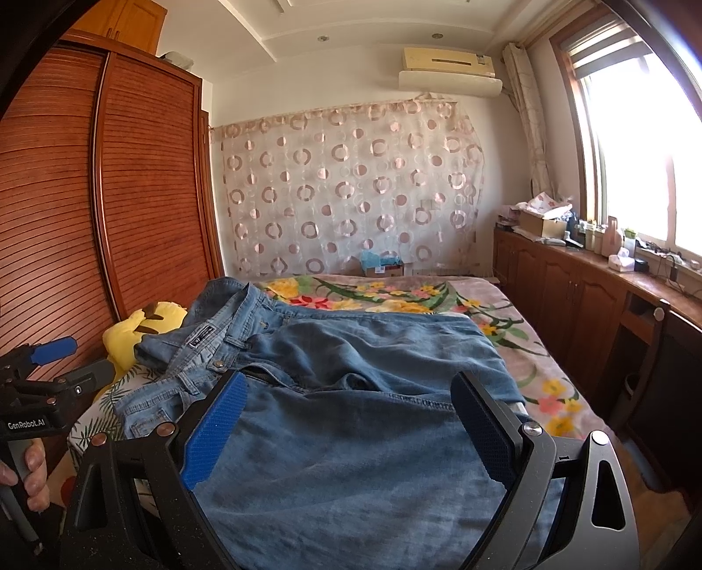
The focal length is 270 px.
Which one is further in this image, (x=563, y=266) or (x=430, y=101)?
(x=430, y=101)

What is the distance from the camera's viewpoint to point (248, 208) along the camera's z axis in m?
2.202

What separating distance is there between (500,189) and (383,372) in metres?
2.257

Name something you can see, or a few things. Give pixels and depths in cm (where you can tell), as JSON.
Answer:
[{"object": "wooden counter", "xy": [591, 280]}, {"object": "floral bedspread", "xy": [395, 293], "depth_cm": 112.3}]

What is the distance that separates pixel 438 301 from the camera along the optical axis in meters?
1.000

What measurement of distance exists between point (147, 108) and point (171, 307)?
93.8 centimetres

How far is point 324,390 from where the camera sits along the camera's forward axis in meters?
0.245

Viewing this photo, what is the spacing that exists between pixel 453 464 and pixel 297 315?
1.067 feet

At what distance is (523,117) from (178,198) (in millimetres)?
2447

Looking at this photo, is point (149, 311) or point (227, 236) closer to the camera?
point (149, 311)

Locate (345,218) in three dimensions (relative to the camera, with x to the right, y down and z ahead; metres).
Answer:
(0.027, -0.692, 2.126)

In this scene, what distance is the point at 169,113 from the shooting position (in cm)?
91.2

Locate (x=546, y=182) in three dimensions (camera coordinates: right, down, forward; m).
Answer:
(1.489, -0.911, 1.511)

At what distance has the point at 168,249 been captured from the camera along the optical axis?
1.087 m

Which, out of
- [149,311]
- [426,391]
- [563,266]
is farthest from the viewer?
[563,266]

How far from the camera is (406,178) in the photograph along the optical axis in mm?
1976

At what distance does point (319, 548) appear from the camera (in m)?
0.111

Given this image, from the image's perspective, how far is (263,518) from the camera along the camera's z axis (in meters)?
0.127
